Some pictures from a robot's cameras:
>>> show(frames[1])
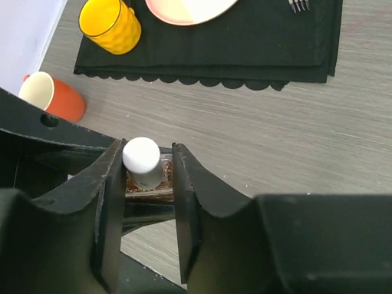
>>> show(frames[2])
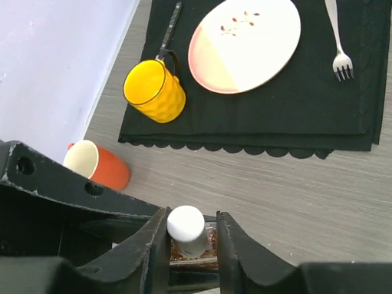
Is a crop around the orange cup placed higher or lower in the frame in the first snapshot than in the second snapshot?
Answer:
Higher.
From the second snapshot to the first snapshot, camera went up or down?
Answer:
Down.
